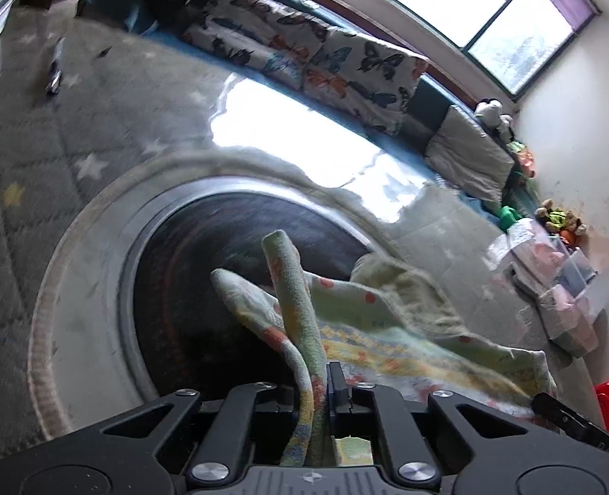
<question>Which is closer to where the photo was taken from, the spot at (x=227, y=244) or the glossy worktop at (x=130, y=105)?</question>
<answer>The spot at (x=227, y=244)</answer>
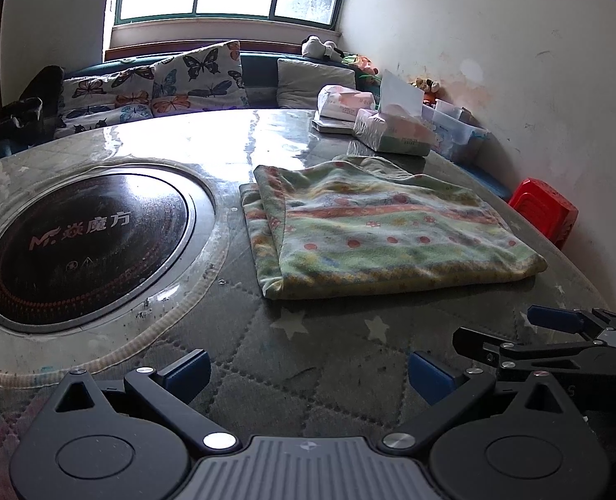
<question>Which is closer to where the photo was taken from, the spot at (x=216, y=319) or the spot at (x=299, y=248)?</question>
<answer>The spot at (x=216, y=319)</answer>
